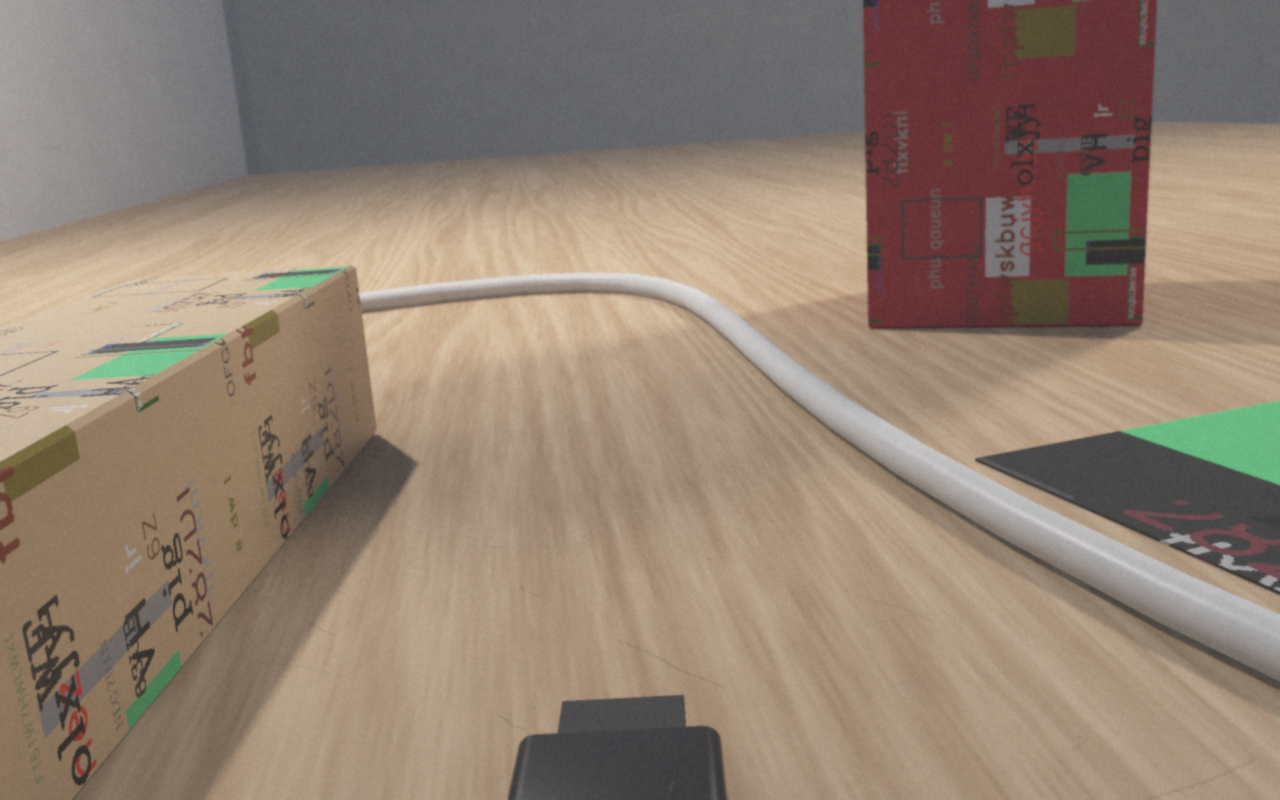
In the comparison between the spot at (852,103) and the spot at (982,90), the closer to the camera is the spot at (982,90).
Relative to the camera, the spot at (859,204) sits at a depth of 65.0 cm.
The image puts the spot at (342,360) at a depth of 22.6 cm.
